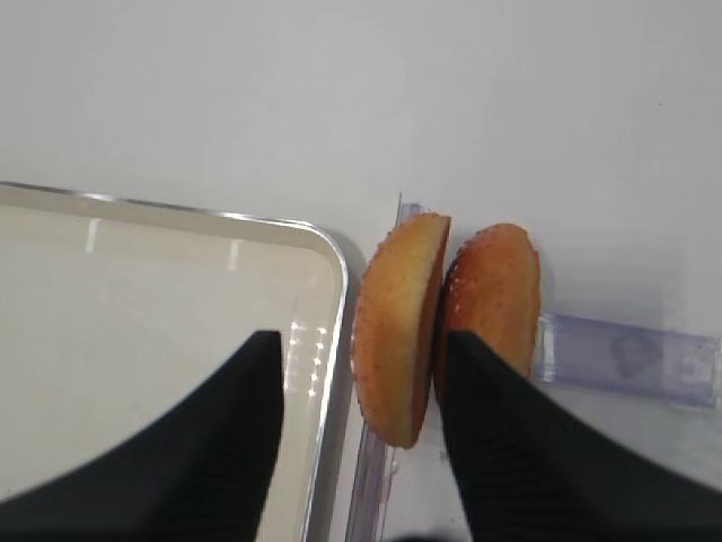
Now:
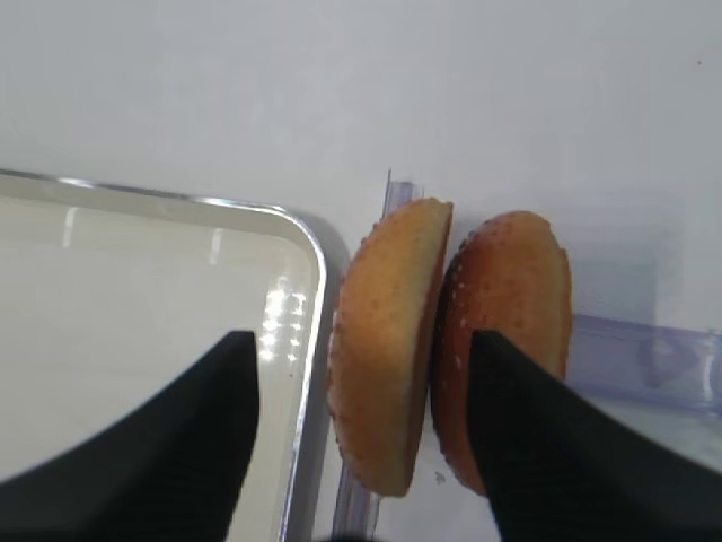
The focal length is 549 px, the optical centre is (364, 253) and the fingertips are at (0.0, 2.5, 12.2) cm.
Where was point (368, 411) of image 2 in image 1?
[382, 370]
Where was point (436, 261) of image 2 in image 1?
[436, 257]
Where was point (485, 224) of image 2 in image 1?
[477, 234]
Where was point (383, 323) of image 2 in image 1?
[394, 302]
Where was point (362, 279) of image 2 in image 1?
[378, 271]
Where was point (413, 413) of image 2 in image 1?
[418, 372]
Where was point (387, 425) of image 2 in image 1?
[398, 381]
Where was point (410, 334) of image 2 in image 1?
[415, 311]
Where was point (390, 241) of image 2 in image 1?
[400, 242]
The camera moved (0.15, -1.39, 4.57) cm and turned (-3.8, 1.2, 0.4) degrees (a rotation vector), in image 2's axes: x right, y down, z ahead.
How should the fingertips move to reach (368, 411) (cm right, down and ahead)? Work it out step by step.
In image 1: (382, 370)
Lens distortion: small
With the camera's turn undone = (382, 370) rotated by (3.8, -1.2, -0.4) degrees = (371, 332)
Shift in y = 332 - 411 = -79 px
Pixels from centre = 332 - 253 = 79 px
Depth = (focal length * move down - pixels from centre * move ahead) / shift = (549 * (-1.39) - 79 * 4.57) / (-79) = (-763.11 - 361.03) / (-79) = -1124.14 / (-79) = 14.2 cm
Right of the camera = (x - centre x) * depth / focal length = (368 - 364) * 14.2 / 549 = 0.1 cm
Down from the camera = (y - centre y) * depth / focal length = (411 - 253) * 14.2 / 549 = 4.1 cm
From the fingertips = (right, down, depth) - fingertips = (0.1, 4.1, 14.2) - (0.0, 2.5, 12.2) = (0.1, 1.6, 2.0) cm
Would the fingertips close on that exact spot? no
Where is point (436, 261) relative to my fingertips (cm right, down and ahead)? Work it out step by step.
In image 1: (436, 257)
Lens distortion: small
With the camera's turn undone = (436, 257) rotated by (3.8, -1.2, -0.4) degrees = (424, 220)
Shift in y = 220 - 261 = -41 px
Pixels from centre = 220 - 253 = -33 px
Depth = (focal length * move down - pixels from centre * move ahead) / shift = (549 * (-1.39) - (-33) * 4.57) / (-41) = (-763.11 - (-150.81)) / (-41) = -612.3 / (-41) = 14.9 cm
Right of the camera = (x - centre x) * depth / focal length = (436 - 364) * 14.9 / 549 = 2.0 cm
Down from the camera = (y - centre y) * depth / focal length = (261 - 253) * 14.9 / 549 = 0.2 cm
From the fingertips = (right, down, depth) - fingertips = (2.0, 0.2, 14.9) - (0.0, 2.5, 12.2) = (2.0, -2.3, 2.7) cm
Would the fingertips close on that exact spot? no
